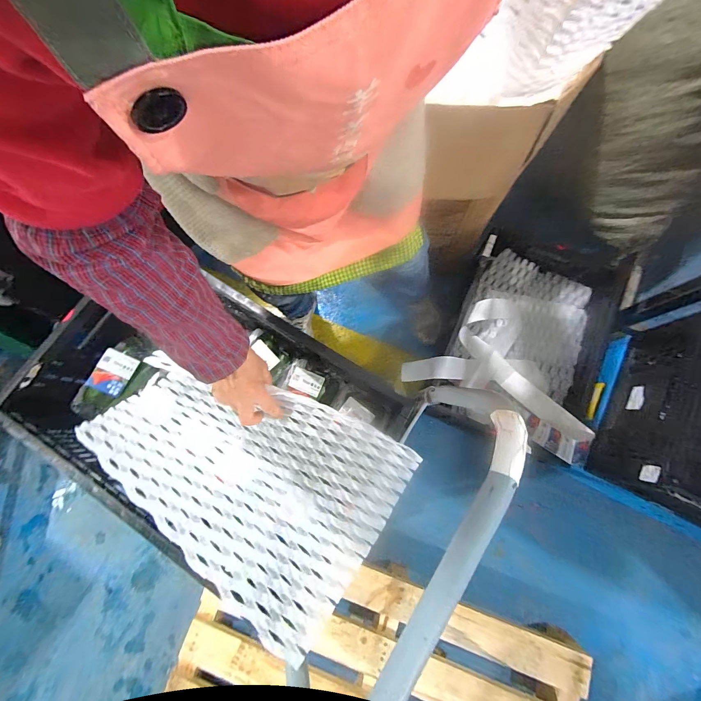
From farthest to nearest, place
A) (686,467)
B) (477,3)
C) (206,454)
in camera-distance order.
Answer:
(686,467) > (206,454) > (477,3)

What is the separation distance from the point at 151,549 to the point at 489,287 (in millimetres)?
1340

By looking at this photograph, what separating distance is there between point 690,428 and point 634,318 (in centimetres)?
38.4

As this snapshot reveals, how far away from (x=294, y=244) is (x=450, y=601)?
57.1cm

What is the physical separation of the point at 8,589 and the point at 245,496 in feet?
3.721

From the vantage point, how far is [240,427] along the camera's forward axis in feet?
1.912

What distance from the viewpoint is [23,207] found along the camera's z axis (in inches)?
9.66

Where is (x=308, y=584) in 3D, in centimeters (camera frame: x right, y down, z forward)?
(-5.5, 30.9, 43.5)

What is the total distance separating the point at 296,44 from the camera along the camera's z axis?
0.439 ft

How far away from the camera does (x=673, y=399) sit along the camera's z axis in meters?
0.701

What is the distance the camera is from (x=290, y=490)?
0.510 metres

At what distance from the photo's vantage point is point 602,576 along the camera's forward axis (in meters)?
0.974

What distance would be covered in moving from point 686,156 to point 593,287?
0.360m

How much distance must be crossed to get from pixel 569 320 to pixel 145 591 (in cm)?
153.6

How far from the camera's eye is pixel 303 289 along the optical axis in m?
0.733

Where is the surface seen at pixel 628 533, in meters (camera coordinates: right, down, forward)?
(0.832, 0.548, 0.987)

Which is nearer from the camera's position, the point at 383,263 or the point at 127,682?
the point at 383,263

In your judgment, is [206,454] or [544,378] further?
[544,378]

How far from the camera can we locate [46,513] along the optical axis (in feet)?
3.460

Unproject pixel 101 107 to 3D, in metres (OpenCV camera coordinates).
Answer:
(-0.099, -0.097, 0.131)

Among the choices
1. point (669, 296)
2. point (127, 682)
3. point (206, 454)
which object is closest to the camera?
point (206, 454)

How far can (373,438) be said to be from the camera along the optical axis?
1.633ft
